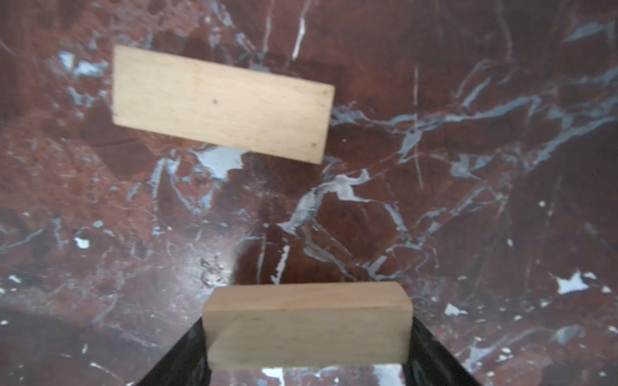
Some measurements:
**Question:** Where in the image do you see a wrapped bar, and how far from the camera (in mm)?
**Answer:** not in frame

